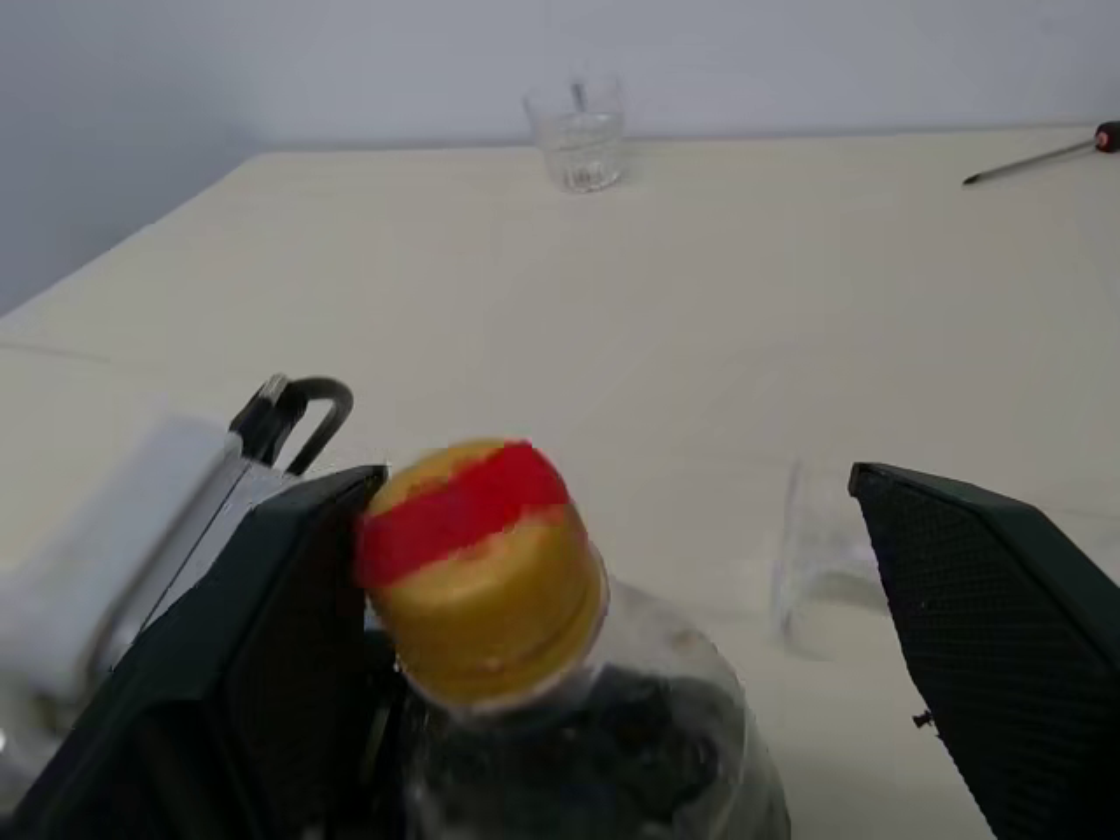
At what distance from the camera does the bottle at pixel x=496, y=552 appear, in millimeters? 73 mm
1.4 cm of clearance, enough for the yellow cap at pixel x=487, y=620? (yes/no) no
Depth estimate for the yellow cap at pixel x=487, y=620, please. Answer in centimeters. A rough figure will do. 7 cm
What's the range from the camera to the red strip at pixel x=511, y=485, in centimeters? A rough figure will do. 8 cm
